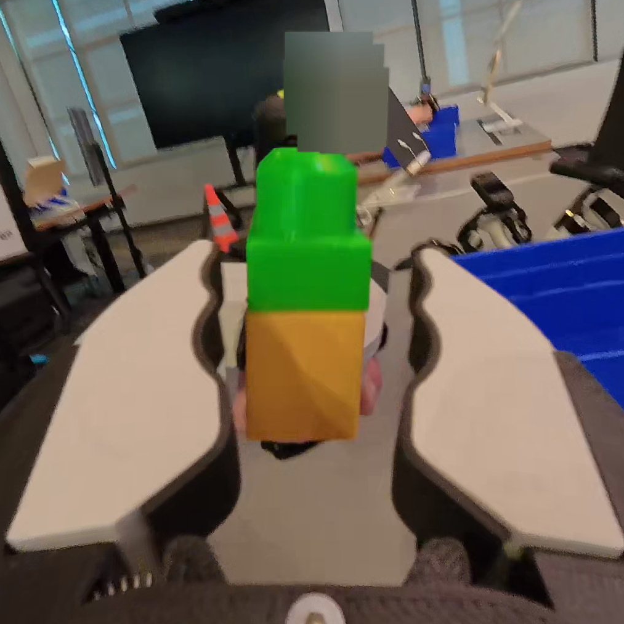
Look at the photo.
Q: I want to know how far the yellow block seen at [303, 376] is from the dark screen seen at [223, 66].
A. 167.1 inches B. 260.6 inches
A: A
Q: Is pixel [246, 145] less than 85 inches out from the lens?
A. Yes B. No
A: B
Q: What depth does the camera see the dark screen seen at [223, 66] at?
A. 150.5 inches B. 71.5 inches
A: A
Q: What is the distance between the camera and pixel [258, 457]?
A. 34.0 inches B. 17.6 inches C. 4.7 inches D. 9.1 inches
A: B
Q: What's the spatial distance between pixel [430, 307] and pixel [548, 387]?
A. 1.7 inches B. 2.8 inches C. 4.5 inches D. 1.1 inches
A: D
